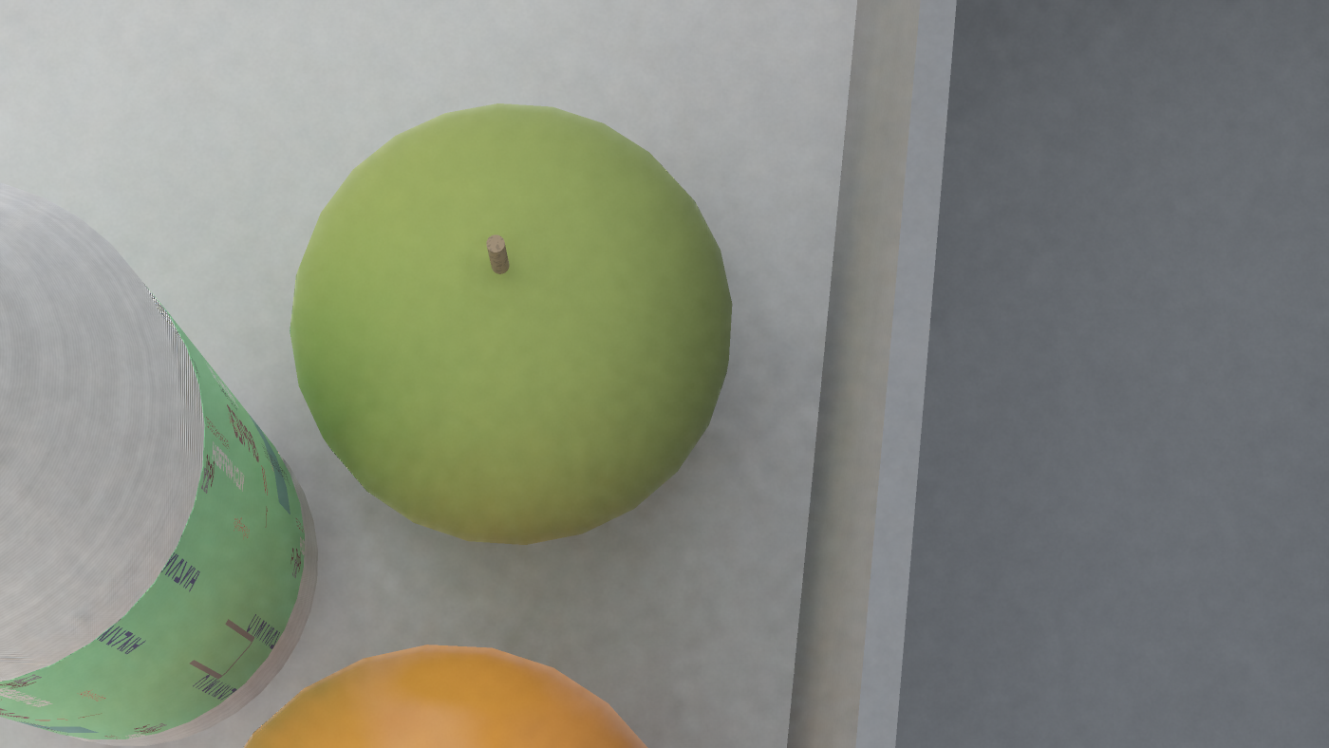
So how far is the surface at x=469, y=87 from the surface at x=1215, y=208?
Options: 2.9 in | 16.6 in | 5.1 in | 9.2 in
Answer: 5.1 in
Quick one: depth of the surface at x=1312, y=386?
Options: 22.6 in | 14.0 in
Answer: 14.0 in
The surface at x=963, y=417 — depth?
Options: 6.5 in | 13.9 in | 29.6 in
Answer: 13.9 in
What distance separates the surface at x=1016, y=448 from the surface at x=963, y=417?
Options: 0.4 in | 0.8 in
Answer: 0.4 in
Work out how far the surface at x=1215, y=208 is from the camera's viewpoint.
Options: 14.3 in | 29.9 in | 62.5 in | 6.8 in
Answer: 14.3 in
